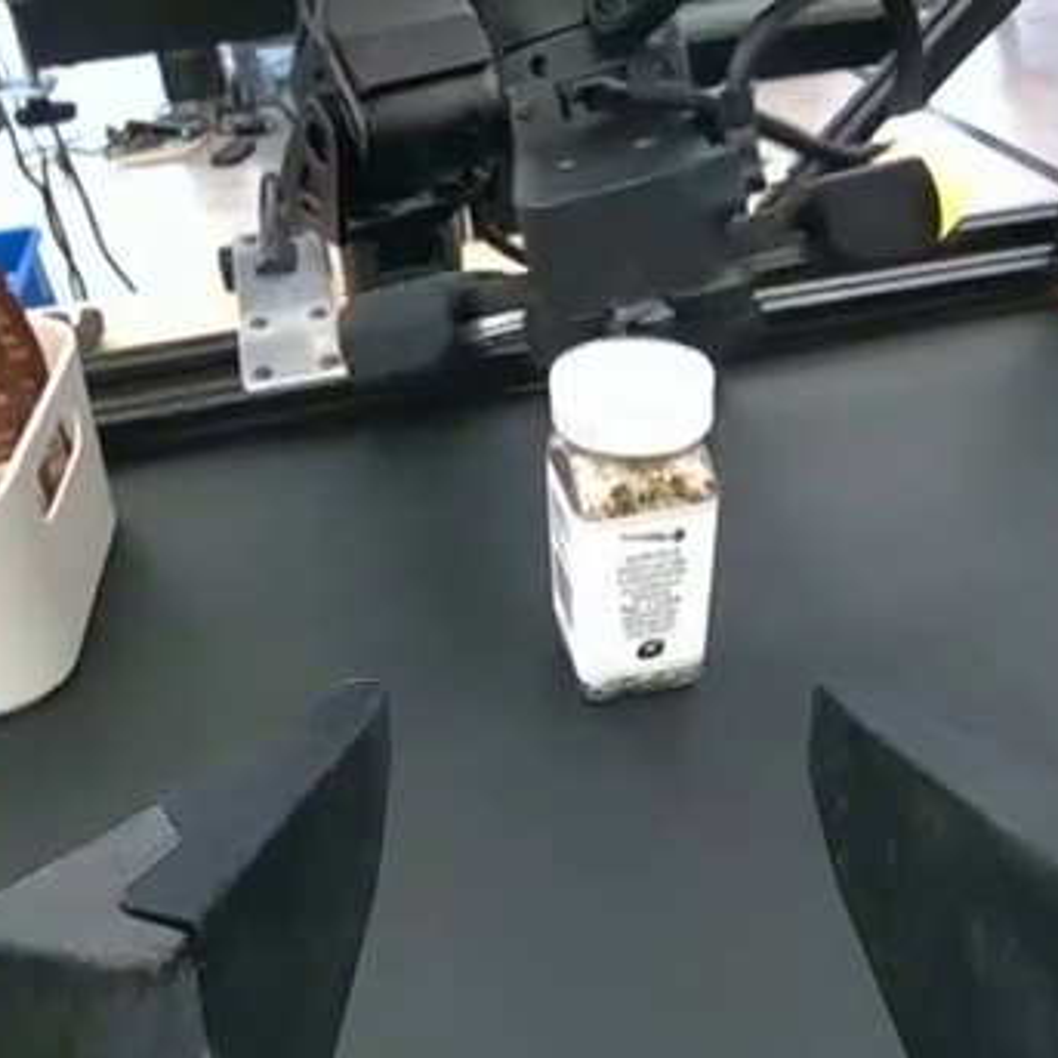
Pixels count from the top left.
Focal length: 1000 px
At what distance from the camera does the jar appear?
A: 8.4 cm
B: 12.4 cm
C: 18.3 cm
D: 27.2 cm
D: 27.2 cm
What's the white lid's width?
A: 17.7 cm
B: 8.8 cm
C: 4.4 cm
C: 4.4 cm
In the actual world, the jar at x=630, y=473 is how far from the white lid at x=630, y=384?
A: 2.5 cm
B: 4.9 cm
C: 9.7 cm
A: 2.5 cm
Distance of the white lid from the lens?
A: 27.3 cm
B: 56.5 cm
A: 27.3 cm
